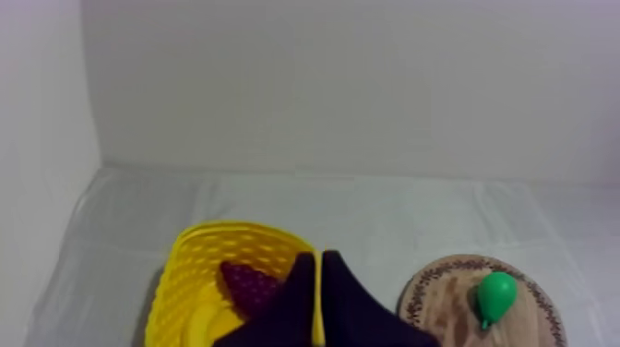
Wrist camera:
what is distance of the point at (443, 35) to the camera 25.1 inches
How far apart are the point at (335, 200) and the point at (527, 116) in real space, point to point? 20.2 inches
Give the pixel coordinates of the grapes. (246, 282)
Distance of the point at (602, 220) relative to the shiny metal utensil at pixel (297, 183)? I'd need a view that shows the shiny metal utensil, and this one doesn't.
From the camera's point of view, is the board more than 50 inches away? no
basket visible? yes
